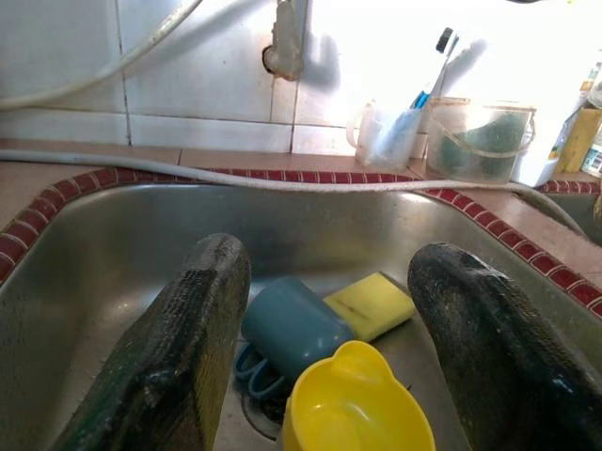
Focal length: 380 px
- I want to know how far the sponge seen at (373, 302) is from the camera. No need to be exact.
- 44 centimetres
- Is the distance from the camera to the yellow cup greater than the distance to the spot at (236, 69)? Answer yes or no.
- No
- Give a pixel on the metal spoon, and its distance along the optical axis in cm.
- No metal spoon in view
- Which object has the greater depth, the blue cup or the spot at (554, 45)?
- The spot at (554, 45)
